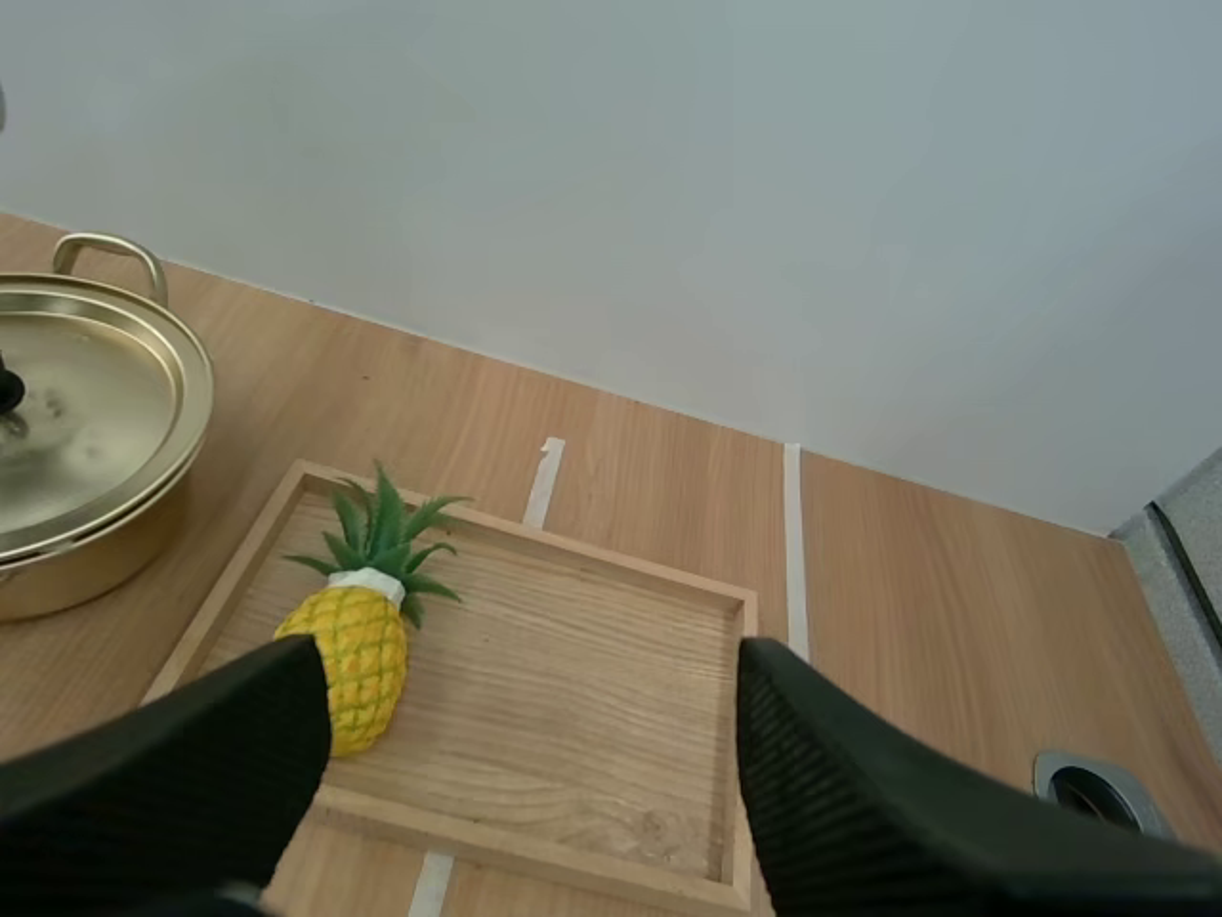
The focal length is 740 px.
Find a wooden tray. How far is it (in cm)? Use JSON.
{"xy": [558, 744], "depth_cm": 34.5}
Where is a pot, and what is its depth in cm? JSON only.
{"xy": [104, 373], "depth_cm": 33.3}
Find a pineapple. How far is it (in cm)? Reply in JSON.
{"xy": [375, 581], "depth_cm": 32.0}
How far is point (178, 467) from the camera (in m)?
0.310
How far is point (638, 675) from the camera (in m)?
0.379
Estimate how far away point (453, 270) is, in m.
0.471
